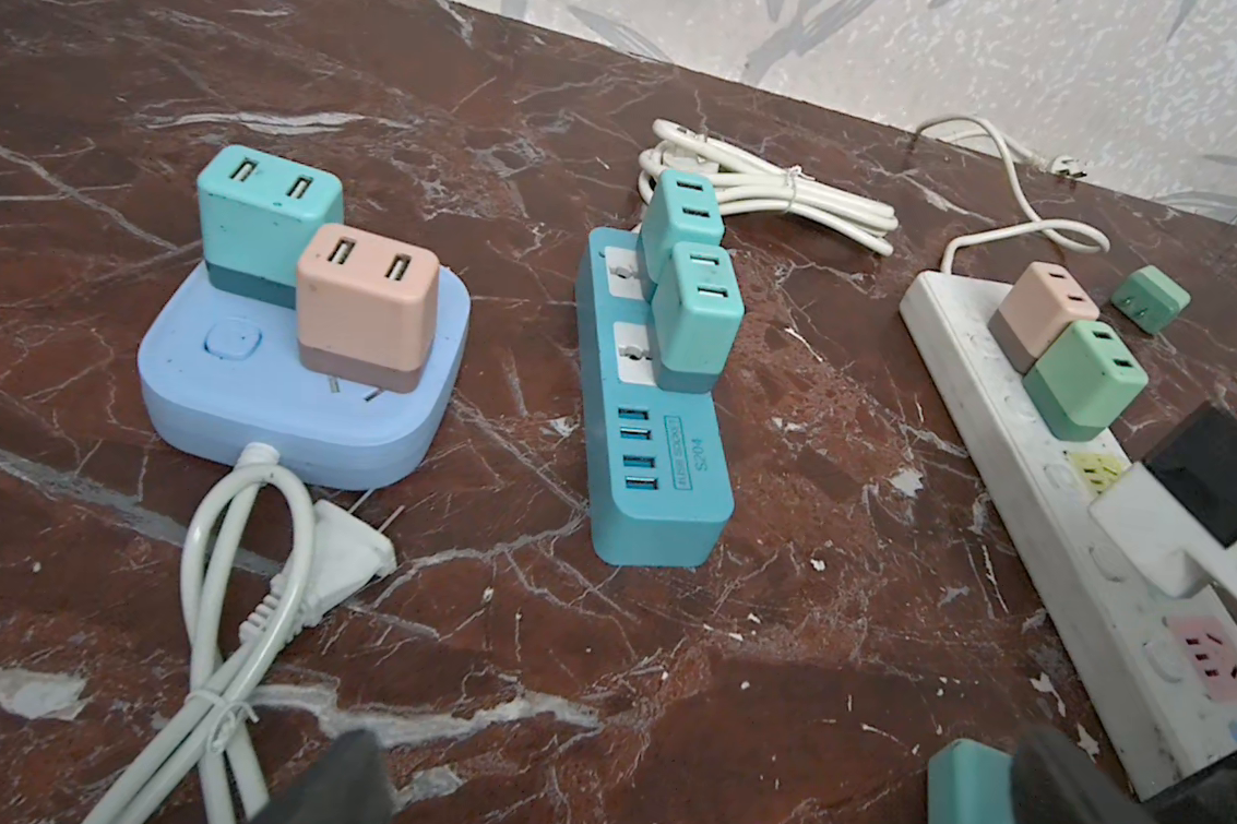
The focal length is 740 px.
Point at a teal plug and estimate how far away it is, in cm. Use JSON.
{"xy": [269, 201], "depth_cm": 24.8}
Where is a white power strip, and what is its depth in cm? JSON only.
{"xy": [1186, 696], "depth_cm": 29.7}
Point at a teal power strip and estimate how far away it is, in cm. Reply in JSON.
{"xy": [654, 446], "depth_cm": 29.2}
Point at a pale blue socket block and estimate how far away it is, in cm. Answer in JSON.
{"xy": [684, 218], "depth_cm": 31.9}
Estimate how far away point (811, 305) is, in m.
0.442
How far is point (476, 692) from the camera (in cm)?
24.0
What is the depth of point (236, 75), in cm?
40.7
